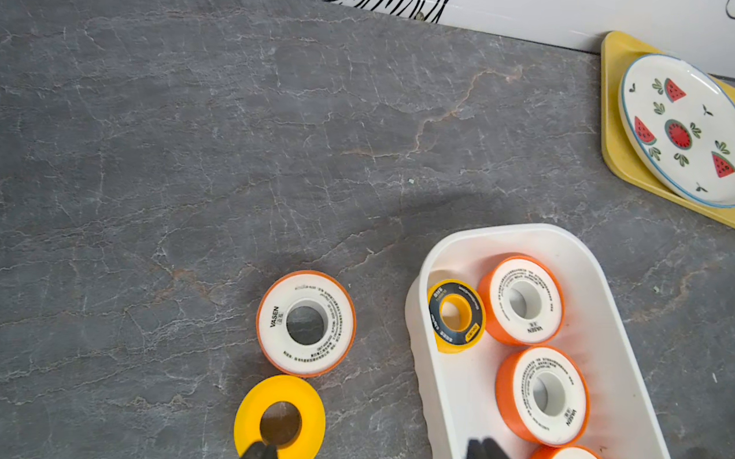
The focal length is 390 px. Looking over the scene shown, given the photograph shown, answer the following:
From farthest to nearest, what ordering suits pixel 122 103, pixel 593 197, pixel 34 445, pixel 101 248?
1. pixel 593 197
2. pixel 122 103
3. pixel 101 248
4. pixel 34 445

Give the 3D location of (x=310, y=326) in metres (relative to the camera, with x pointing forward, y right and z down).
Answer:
(0.301, -0.044, 0.071)

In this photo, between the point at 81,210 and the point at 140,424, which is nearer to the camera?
the point at 140,424

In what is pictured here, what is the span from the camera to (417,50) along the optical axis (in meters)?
0.432

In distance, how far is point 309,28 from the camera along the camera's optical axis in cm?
40.4

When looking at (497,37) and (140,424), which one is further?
(497,37)

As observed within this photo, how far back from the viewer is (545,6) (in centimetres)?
48.0

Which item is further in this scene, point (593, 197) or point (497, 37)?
point (497, 37)

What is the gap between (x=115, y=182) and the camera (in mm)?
301

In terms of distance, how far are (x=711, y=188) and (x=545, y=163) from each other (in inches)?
8.76

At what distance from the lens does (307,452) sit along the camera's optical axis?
248 mm

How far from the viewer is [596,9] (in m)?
0.488

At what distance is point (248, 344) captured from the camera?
286mm

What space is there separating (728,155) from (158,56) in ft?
2.186

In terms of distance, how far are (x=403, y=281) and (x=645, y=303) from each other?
263mm

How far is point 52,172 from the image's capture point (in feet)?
0.958

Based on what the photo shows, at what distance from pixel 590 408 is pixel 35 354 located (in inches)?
15.83

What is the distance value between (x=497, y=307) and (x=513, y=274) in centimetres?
3.4

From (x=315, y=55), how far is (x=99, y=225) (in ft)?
0.792

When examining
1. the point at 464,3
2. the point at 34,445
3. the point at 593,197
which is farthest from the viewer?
the point at 464,3

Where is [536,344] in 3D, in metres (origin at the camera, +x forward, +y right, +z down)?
(0.321, 0.141, 0.090)

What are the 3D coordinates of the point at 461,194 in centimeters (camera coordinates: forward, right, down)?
(38.1, 9.2, -3.2)

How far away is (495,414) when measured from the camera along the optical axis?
0.312 m
